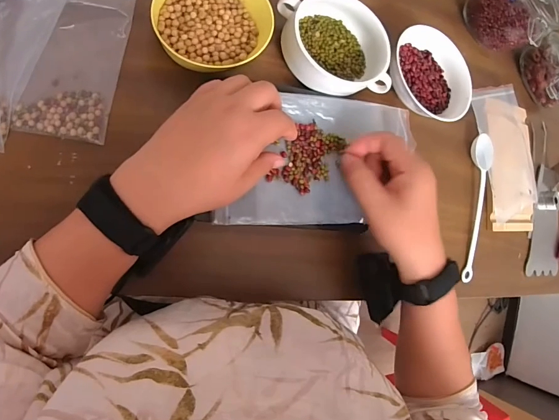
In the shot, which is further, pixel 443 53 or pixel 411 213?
pixel 443 53

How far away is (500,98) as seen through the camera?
0.480m

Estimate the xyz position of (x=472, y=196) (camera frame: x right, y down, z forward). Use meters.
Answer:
(0.273, -0.022, 0.490)

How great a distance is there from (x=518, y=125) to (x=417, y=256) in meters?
0.351

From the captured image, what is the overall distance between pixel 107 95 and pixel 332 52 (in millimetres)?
245

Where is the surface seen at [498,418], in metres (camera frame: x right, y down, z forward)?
(0.558, 0.484, 0.720)

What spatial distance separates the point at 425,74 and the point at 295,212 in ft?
0.800

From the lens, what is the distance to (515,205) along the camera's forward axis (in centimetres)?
49.3

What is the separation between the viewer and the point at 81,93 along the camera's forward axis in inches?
12.70

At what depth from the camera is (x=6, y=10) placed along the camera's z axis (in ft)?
0.719

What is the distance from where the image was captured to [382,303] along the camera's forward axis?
1.249 ft

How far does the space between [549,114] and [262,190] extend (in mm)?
597

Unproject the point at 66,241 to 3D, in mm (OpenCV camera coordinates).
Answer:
(-163, 22, 260)

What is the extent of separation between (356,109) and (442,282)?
200 millimetres

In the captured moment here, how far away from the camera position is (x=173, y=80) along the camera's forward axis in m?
0.357

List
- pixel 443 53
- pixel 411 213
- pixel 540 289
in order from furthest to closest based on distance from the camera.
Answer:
pixel 540 289
pixel 443 53
pixel 411 213

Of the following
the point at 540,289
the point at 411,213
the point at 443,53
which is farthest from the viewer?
the point at 540,289

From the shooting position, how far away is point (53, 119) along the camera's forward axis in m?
0.312

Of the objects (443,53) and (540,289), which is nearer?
(443,53)

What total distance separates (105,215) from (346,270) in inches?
10.89

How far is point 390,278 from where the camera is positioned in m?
0.360

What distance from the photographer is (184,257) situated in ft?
1.201

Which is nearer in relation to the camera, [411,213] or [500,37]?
[411,213]
